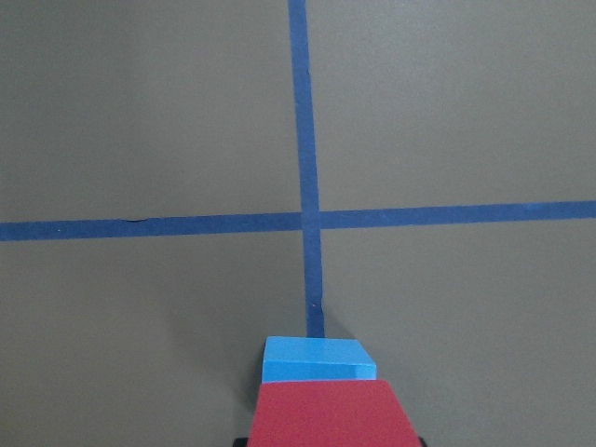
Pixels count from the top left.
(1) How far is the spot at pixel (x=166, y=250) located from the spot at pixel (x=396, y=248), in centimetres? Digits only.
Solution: 12.8
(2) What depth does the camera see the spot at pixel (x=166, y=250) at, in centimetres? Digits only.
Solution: 23.9
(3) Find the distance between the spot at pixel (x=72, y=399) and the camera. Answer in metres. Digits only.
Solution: 0.235
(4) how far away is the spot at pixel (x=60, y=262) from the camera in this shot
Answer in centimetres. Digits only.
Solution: 23.7
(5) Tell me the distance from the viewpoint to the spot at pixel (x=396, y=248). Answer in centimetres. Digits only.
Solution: 24.3
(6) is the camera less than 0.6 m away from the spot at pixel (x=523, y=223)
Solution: Yes.
